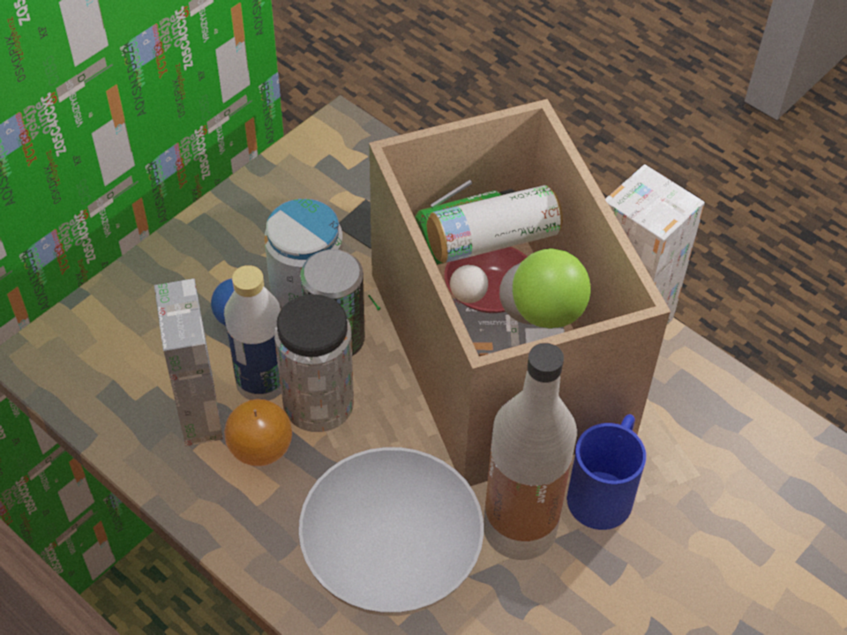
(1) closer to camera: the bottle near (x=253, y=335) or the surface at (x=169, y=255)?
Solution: bottle near (x=253, y=335)
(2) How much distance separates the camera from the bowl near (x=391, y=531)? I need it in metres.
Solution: 1.39
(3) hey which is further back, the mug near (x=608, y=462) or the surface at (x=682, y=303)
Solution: surface at (x=682, y=303)
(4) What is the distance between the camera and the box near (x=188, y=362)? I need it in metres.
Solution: 1.34
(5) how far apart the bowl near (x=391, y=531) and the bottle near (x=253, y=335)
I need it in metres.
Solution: 0.24
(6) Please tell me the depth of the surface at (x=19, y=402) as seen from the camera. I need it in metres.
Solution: 1.49
